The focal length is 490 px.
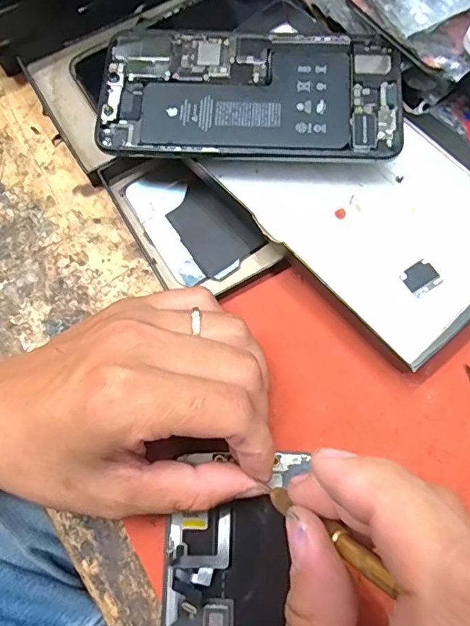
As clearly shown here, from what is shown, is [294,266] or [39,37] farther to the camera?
[39,37]

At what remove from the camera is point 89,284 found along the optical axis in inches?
10.74

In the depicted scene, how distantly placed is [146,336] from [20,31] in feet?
0.70

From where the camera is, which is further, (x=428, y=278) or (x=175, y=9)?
(x=175, y=9)

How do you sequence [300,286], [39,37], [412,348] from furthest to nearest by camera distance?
[39,37], [300,286], [412,348]

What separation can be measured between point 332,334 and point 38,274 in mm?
165

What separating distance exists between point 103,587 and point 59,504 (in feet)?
0.20

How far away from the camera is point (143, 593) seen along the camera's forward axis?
23.1cm

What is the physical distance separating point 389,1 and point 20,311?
0.25 m

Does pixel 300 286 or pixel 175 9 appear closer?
pixel 300 286

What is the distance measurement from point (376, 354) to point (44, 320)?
180 millimetres

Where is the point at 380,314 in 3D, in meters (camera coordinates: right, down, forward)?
(0.073, 0.001, 0.245)

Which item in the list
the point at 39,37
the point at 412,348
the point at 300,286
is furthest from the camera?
the point at 39,37

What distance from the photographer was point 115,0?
0.967 feet

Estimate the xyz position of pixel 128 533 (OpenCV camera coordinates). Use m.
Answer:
(-0.052, 0.106, 0.237)

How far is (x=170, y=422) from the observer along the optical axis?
7.08 inches

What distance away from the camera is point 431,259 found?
25.4cm

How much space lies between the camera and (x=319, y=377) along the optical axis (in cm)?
25.4

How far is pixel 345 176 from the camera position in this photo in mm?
267

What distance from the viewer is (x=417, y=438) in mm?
244

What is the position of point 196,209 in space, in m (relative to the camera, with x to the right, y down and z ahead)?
(-0.022, -0.058, 0.276)

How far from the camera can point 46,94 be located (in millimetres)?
301

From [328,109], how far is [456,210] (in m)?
0.09
